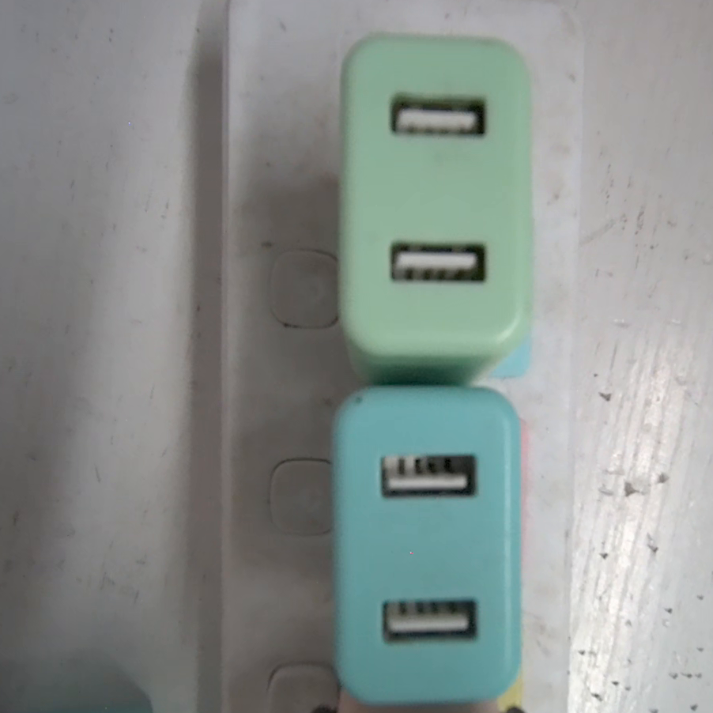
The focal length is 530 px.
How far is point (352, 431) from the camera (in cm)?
7.0
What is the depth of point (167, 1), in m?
0.138
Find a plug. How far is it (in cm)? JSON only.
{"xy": [438, 252], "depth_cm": 7.1}
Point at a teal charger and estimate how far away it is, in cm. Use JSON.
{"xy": [428, 443], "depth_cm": 7.0}
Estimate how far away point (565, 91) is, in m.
0.114
